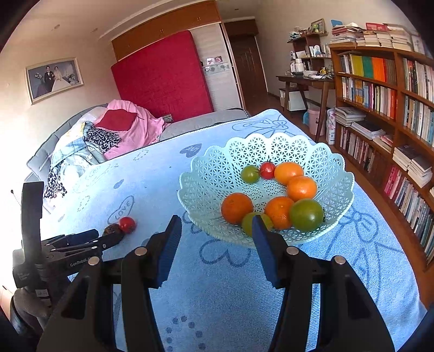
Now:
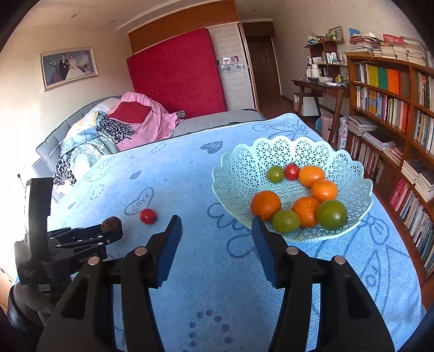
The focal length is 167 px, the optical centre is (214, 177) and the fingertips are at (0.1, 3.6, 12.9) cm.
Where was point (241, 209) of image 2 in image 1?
[212, 214]
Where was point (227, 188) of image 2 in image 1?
[198, 192]
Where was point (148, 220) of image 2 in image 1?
[127, 229]
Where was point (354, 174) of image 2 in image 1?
[334, 168]
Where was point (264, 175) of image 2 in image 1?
[239, 176]
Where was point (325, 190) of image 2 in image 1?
[302, 187]
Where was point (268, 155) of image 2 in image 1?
[243, 155]
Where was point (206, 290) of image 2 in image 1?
[180, 296]
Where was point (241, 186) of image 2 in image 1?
[213, 190]
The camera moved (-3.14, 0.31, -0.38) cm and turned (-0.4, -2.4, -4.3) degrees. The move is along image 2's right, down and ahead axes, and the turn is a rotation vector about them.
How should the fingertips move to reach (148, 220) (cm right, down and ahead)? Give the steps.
Same point in image 1: (127, 229)
Lens distortion: too large to triangulate
Estimated depth ≈ 24.4 cm
Right of the camera ≈ -10.5 cm
Down from the camera ≈ 6.8 cm
Offset = (right, down, depth) - fingertips = (-10.5, 6.8, 24.4) - (0.1, 3.6, 12.9) = (-10.6, 3.2, 11.5) cm
Would closing now pinch that exact spot? no
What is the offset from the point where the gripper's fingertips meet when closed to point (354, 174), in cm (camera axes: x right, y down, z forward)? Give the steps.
Same point in image 1: (334, 168)
Lens distortion: too large to triangulate
Estimated depth ≈ 17.6 cm
Right of the camera ≈ 19.8 cm
Down from the camera ≈ -0.4 cm
Offset = (right, down, depth) - fingertips = (19.8, -0.4, 17.6) - (0.1, 3.6, 12.9) = (19.7, -4.0, 4.7) cm
Would closing now pinch that exact spot? no
